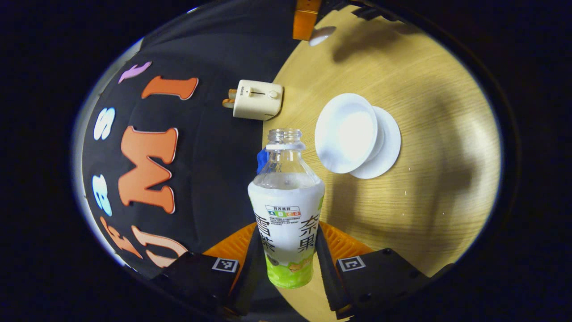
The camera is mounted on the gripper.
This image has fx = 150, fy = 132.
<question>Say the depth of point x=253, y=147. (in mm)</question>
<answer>632 millimetres</answer>
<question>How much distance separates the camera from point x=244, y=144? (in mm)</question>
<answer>606 millimetres</answer>
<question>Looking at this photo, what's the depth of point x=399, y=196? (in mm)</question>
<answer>106 millimetres</answer>
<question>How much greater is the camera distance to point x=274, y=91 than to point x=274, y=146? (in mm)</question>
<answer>311 millimetres</answer>
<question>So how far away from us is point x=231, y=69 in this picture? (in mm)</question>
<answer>465 millimetres</answer>
